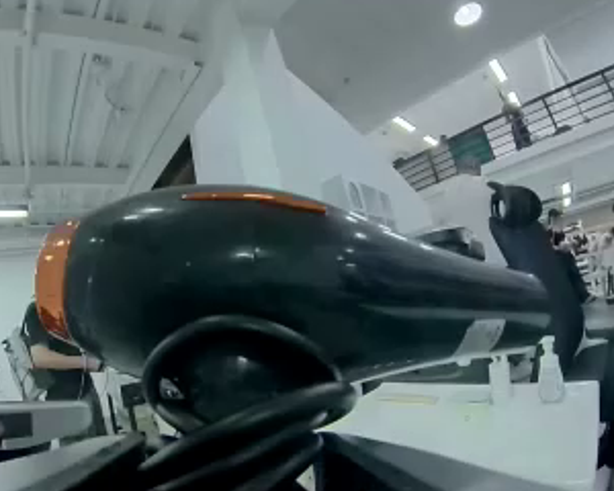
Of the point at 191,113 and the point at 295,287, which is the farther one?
the point at 191,113

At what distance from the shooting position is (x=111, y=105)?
2.077 metres

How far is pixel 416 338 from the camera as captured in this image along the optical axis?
4.45 inches

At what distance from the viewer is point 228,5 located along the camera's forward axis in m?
1.488

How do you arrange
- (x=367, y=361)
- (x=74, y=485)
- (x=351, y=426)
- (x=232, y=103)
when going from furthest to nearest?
(x=232, y=103)
(x=351, y=426)
(x=367, y=361)
(x=74, y=485)

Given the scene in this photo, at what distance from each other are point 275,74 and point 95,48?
3.497 feet

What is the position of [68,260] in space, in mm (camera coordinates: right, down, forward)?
(-83, 3, 88)

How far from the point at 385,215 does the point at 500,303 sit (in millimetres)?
3255

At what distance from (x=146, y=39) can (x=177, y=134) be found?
0.856m

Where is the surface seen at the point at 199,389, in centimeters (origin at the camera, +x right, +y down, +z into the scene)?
(-3.3, 4.6, 8.7)

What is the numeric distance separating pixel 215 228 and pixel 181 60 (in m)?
2.122

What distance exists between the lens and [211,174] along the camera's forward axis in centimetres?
216.5

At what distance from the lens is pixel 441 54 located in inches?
203.98

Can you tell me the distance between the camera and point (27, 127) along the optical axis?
1.751 meters

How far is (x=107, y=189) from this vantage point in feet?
10.121

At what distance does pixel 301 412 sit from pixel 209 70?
2.151m

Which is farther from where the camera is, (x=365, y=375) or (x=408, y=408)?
(x=408, y=408)

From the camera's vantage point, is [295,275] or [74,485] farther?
[295,275]

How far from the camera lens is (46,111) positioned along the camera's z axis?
182.0 cm

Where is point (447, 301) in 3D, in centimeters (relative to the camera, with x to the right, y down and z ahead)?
(5.4, 2.0, 11.7)

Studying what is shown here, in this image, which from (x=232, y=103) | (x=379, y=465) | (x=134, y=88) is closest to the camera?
(x=379, y=465)

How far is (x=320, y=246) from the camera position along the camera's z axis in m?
0.103

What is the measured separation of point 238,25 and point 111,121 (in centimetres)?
154.9
